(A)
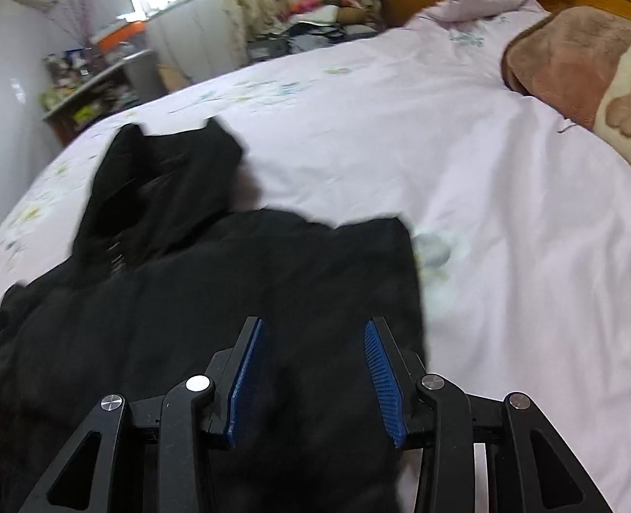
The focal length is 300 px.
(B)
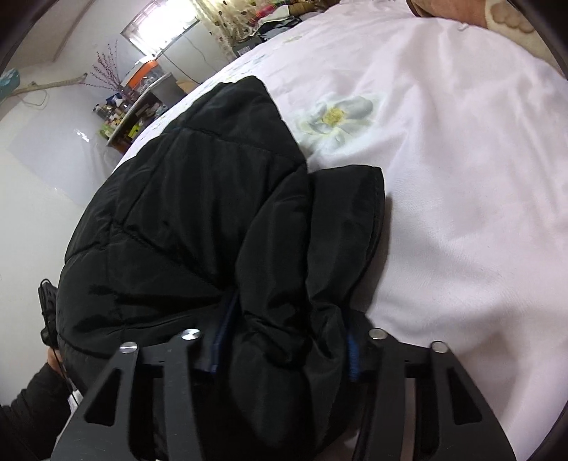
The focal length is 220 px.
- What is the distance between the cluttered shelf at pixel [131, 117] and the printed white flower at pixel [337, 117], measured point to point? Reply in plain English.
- That's roughly 187.1 cm.
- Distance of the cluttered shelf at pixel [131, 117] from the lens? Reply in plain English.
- About 123.6 cm from the camera.
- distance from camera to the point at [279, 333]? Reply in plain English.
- Approximately 8.5 cm.
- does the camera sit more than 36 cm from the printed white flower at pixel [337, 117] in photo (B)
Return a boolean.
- False
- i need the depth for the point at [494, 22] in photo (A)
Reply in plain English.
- Maybe 52.9 cm.
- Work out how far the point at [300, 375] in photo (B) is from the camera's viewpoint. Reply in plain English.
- About 7.8 cm.
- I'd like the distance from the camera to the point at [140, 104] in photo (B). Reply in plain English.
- That's 114.8 cm.
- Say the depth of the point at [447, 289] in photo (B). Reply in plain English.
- Looks like 6.8 cm.
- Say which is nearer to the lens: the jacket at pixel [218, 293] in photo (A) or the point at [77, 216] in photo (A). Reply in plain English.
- It's the jacket at pixel [218, 293] in photo (A).
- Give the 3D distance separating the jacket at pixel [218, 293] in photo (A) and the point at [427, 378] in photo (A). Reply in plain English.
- 12.2 cm or so.
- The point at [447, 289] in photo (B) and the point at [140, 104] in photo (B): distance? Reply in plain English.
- Looks like 187.2 cm.
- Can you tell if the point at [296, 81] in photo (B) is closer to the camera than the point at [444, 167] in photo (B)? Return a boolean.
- False
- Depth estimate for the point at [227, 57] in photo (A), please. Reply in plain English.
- Maybe 140.3 cm.
